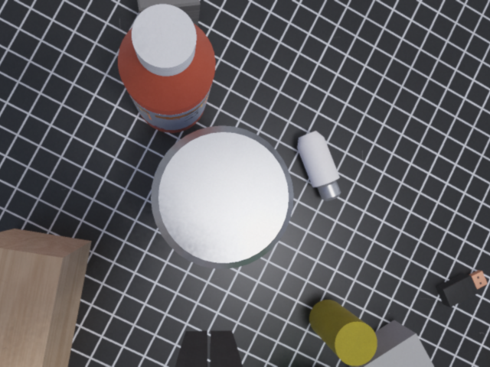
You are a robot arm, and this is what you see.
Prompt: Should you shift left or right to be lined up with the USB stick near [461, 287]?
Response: Going by the photo, right.

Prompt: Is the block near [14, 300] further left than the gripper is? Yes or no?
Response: yes

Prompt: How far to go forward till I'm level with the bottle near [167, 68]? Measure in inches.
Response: 3.9 inches forward.

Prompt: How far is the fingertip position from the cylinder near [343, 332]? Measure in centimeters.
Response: Distance is 18.4 centimeters.

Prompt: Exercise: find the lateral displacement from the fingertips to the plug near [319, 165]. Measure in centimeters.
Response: Approximately 8.4 centimeters to the right.

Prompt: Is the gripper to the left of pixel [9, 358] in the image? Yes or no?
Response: no

